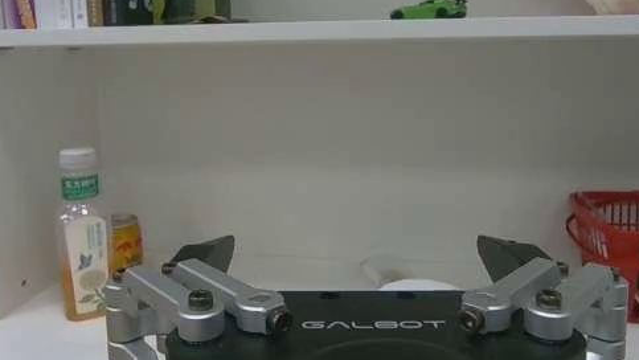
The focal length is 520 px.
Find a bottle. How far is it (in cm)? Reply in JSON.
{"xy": [82, 228], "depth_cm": 60.8}
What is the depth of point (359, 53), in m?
0.753
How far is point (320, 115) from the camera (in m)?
0.778
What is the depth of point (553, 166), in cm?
74.1
